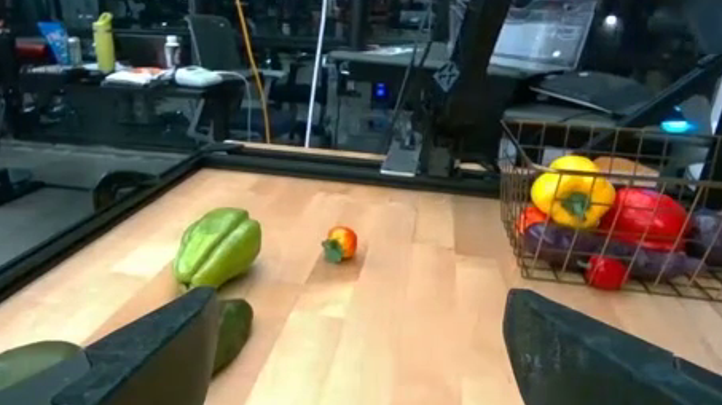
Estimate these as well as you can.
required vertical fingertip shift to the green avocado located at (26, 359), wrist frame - 128 mm down
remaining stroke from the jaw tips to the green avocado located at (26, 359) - 162 mm
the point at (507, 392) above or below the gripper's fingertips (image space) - Below
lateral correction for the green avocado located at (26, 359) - Left
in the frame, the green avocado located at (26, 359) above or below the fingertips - Below
